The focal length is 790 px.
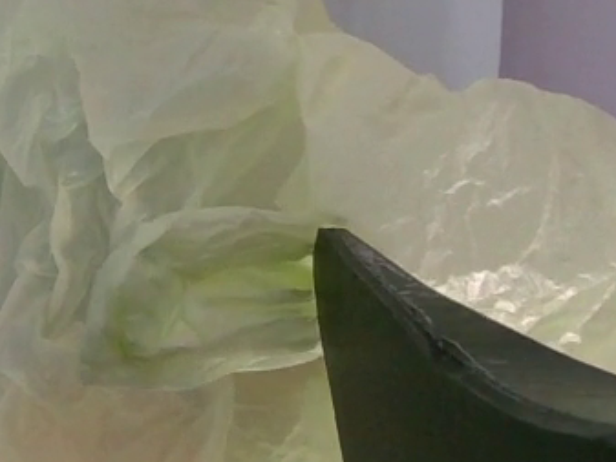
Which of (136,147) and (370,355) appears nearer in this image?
(370,355)

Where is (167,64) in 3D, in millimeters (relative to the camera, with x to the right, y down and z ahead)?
(-27, -31, 145)

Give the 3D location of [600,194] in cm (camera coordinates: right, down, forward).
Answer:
(6.2, -0.9, 18.4)

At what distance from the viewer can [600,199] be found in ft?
0.603

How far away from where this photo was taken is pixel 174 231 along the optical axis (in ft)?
0.461

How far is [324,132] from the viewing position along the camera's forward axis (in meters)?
0.154

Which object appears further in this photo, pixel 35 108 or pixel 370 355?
pixel 35 108

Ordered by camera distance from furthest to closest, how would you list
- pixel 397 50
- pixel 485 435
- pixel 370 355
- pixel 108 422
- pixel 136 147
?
pixel 397 50 > pixel 108 422 > pixel 136 147 > pixel 370 355 > pixel 485 435

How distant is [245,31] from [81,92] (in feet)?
0.115

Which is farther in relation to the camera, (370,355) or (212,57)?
(212,57)

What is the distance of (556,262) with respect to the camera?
17.5 cm

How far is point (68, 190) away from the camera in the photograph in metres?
0.158

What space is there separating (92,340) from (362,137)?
0.215 feet

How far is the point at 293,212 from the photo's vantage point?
152 millimetres

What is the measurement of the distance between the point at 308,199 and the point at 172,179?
0.086ft

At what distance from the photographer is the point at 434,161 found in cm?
16.6

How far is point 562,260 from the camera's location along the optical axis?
0.176 meters

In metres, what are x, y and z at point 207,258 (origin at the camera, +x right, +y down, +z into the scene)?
(-0.019, 0.005, 0.144)

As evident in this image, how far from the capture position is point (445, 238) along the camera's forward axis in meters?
0.164

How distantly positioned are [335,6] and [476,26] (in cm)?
25.1

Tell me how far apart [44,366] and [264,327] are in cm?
5.0

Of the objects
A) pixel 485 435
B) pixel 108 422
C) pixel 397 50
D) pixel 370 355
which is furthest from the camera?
pixel 397 50

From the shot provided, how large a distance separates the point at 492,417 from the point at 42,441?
0.118 metres
